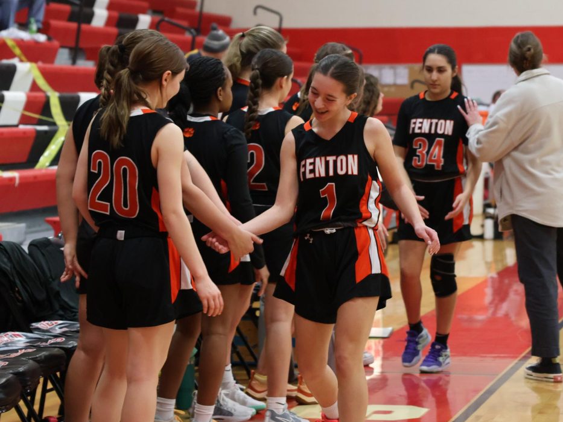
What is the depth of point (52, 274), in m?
8.46
